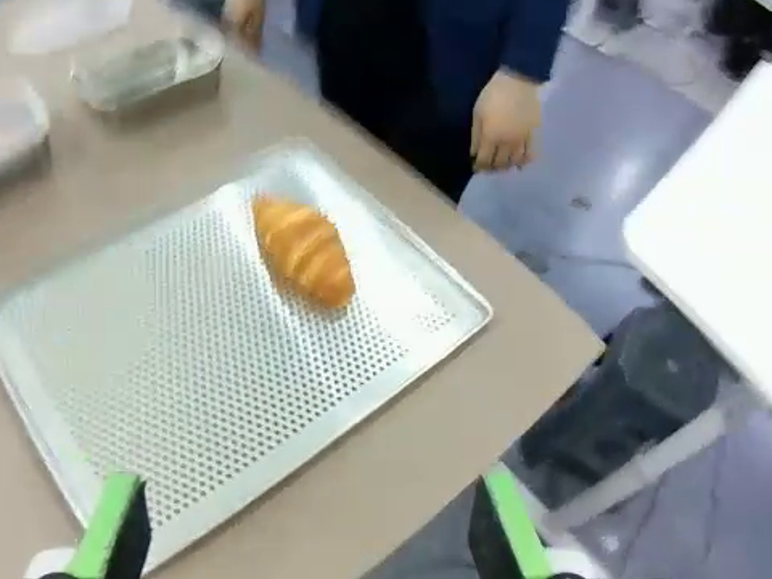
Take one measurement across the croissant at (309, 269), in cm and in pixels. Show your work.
Actual size ≈ 11.8 cm
Edges: (282, 198), (325, 310)
Size in pixels = √((325 - 282)² + (310 - 198)²) = 120 px
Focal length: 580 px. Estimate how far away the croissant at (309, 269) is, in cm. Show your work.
Depth = focal length × actual size / size in pixels = 580 × 11.8 / 120 = 57.0 cm
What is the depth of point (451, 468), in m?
0.464
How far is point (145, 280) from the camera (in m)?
0.544
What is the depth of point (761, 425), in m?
1.499
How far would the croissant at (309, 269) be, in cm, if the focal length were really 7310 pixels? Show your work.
Depth = focal length × actual size / size in pixels = 7310 × 11.8 / 120 = 718.8 cm
